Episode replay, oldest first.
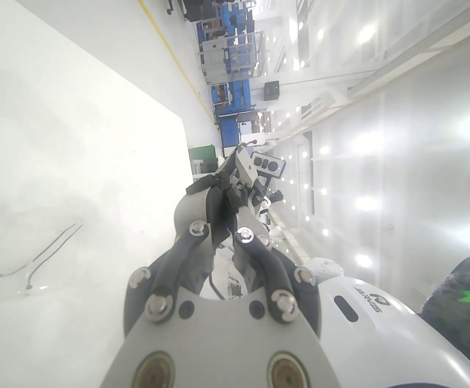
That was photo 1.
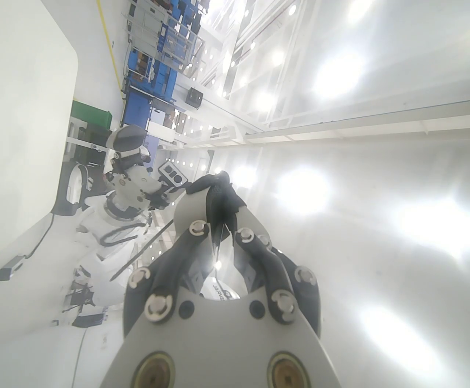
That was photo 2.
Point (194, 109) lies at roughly 4.00m from the camera.
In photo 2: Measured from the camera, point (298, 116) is 3.01m away.
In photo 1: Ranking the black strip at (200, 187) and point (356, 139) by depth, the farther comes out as point (356, 139).
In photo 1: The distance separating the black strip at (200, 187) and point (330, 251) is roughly 6.59m.
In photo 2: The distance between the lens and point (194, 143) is 6.31m.
